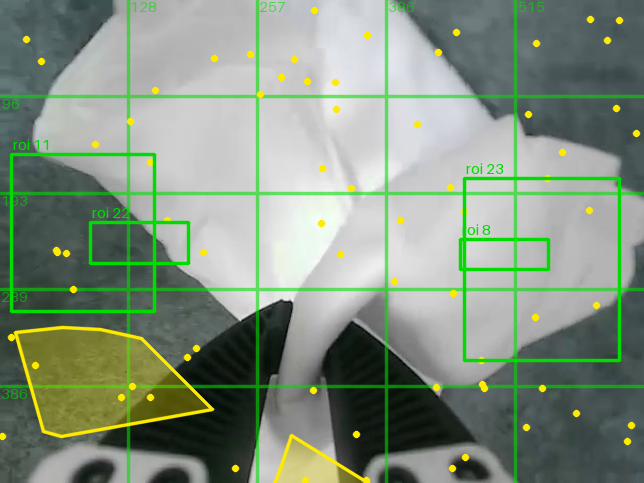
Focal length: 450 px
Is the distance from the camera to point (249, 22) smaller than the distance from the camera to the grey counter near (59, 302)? Yes
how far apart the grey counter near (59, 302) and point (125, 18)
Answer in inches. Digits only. 4.5
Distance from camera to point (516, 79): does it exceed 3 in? Yes
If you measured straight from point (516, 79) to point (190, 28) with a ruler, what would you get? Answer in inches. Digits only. 4.5
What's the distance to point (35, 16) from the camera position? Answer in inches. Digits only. 6.1
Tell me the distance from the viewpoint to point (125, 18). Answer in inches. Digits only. 5.8
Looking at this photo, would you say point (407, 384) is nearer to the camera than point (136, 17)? Yes
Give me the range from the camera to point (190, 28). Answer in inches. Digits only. 5.9
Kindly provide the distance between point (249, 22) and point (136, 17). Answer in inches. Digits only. 1.4
